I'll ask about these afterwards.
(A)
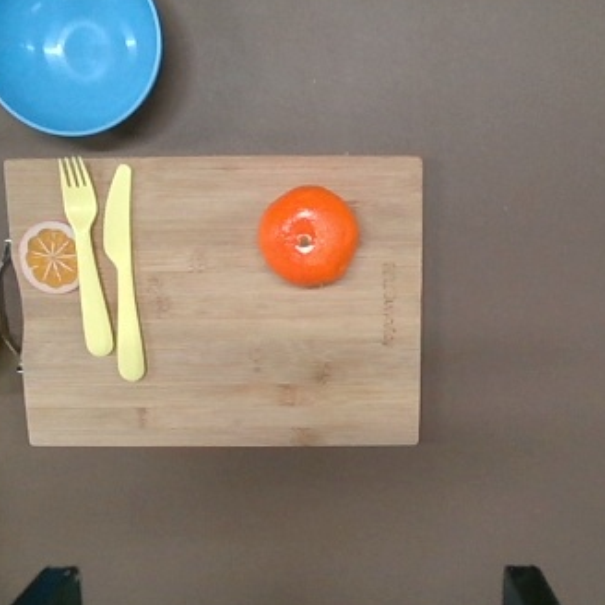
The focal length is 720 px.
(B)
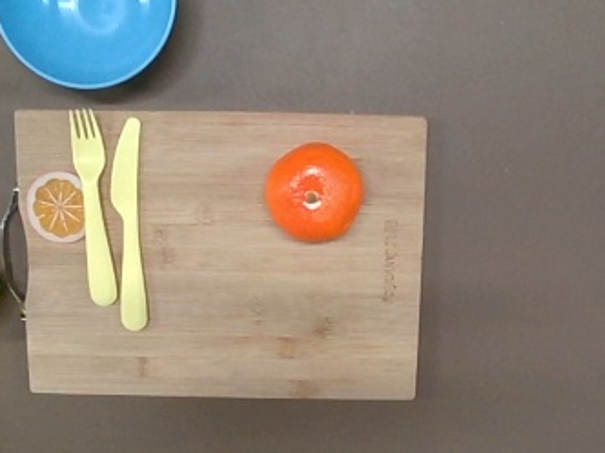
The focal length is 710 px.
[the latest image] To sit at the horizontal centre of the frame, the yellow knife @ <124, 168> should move right.
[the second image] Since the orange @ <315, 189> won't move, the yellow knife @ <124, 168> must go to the right in the image to meet it.
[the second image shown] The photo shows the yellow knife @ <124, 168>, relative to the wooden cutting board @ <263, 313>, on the left.
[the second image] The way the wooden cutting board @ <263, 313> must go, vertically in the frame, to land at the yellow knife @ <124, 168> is up.
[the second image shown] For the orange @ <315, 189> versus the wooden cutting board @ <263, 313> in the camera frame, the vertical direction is up.
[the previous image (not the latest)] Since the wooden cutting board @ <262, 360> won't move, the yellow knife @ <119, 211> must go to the right in the image to meet it.
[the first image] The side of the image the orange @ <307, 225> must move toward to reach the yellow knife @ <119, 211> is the left.
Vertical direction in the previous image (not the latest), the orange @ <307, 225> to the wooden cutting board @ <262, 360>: down.
